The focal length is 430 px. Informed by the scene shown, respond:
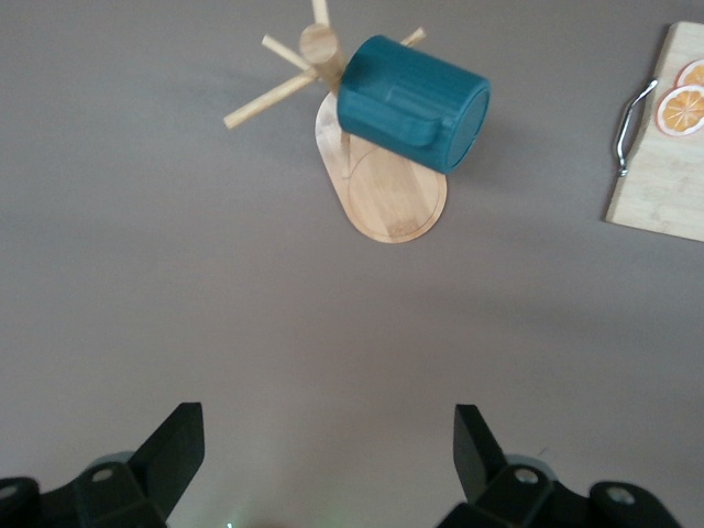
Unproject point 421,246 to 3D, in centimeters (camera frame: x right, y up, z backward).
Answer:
(9.1, 3.0, -58.3)

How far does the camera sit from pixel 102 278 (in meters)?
0.629

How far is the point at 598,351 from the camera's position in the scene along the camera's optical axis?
1.961 ft

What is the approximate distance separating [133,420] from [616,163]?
79.9 cm

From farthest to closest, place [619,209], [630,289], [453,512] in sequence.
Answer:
[630,289], [619,209], [453,512]

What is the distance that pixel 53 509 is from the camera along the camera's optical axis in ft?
0.329

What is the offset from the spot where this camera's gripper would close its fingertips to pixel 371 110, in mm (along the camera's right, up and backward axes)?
(22, 175, -140)

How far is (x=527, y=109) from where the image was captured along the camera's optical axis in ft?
1.755

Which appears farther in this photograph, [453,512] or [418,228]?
[418,228]

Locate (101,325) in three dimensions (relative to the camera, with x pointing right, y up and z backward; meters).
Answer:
(-0.387, -0.086, -0.646)

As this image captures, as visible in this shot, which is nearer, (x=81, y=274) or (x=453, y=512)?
(x=453, y=512)

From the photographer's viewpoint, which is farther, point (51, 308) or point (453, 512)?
point (51, 308)

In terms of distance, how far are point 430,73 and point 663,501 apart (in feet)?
2.382

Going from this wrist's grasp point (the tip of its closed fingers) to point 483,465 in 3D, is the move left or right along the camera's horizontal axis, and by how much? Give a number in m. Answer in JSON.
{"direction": "right", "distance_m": 0.045}

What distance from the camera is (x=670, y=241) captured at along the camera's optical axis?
55.7 centimetres

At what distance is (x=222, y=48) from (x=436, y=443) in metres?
0.633

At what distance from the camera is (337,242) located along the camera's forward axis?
1.937 ft

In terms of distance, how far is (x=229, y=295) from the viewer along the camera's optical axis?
61.9cm

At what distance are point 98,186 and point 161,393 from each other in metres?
0.324

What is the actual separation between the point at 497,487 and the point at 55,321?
0.740 metres

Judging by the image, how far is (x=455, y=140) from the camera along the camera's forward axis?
31.0 centimetres

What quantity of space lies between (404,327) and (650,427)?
15.38 inches

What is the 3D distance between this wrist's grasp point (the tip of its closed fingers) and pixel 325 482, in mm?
585

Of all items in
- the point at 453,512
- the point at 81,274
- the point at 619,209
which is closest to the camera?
the point at 453,512

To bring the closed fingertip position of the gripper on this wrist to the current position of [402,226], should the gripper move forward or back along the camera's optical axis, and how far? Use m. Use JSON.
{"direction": "forward", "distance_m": 0.404}

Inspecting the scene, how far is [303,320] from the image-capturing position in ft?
2.032

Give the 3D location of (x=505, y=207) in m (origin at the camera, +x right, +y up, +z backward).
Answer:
(0.198, 0.081, -0.563)
